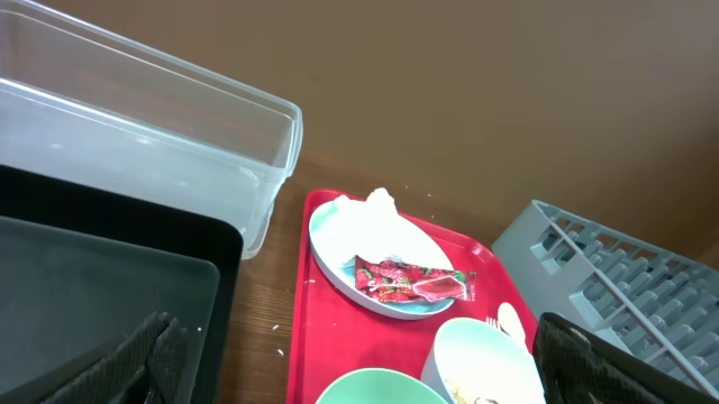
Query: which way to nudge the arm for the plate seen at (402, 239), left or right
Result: Right, I think.
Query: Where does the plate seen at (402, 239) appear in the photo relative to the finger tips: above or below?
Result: The plate seen at (402, 239) appears above the finger tips in the photo.
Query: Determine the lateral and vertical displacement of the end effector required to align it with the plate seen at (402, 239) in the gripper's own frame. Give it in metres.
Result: Aligning the claw with the plate seen at (402, 239) in the tool frame takes 0.055 m to the right and 0.179 m down.
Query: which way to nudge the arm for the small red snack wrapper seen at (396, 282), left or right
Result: Right, I think.
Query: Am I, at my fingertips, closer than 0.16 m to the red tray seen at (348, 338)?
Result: no
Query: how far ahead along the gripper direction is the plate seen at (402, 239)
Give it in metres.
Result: I'd say 0.336 m.
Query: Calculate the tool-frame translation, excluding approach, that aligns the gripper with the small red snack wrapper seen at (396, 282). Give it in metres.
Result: It's 0.037 m to the right and 0.165 m down.
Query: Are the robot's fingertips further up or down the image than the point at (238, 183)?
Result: In the image, the robot's fingertips appear further down.
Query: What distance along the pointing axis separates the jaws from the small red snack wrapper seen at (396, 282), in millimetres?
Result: Around 230 mm to go.
